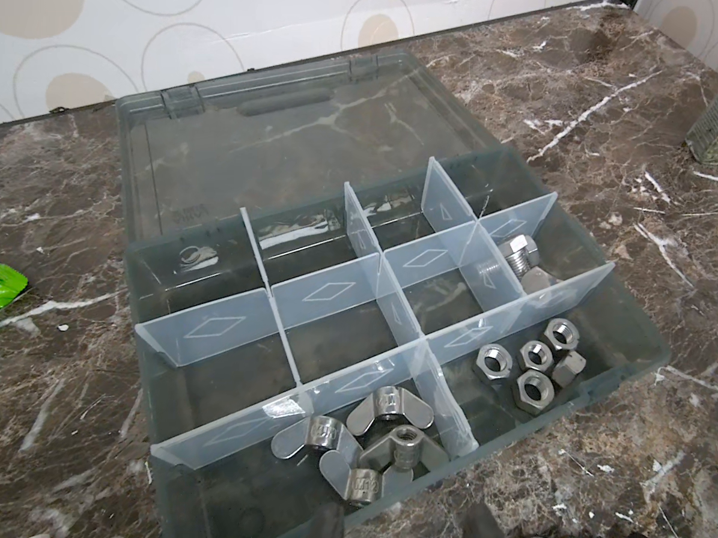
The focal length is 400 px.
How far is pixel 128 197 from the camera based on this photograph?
358 millimetres

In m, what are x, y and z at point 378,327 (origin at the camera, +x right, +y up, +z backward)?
(0.016, -0.040, -0.294)

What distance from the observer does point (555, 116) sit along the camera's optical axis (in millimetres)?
435

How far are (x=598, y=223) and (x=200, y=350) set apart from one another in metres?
0.34

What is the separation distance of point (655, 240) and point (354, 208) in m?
0.28

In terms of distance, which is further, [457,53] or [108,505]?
[457,53]

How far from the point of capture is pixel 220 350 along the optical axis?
0.28m

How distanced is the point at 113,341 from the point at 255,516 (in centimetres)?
15.1

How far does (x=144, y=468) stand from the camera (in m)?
0.25

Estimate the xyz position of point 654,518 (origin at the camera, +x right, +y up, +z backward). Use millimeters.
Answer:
(184, -145, -224)

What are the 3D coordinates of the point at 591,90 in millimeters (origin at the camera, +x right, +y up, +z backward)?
(275, 196, -462)

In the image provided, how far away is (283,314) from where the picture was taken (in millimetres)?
273

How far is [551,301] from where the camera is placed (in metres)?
0.26

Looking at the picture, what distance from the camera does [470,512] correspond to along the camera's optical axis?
0.276 feet

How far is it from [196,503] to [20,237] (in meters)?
0.25

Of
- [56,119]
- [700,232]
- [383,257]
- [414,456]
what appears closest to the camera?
[414,456]

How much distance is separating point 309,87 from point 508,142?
213mm

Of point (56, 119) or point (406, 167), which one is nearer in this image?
point (406, 167)

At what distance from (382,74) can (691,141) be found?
341 mm

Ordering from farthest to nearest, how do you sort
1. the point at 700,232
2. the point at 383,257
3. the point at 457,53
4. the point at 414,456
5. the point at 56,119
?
the point at 457,53
the point at 56,119
the point at 700,232
the point at 383,257
the point at 414,456

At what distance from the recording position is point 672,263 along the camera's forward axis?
327mm

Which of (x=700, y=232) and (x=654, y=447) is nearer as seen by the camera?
(x=654, y=447)

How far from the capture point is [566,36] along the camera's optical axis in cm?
52.7
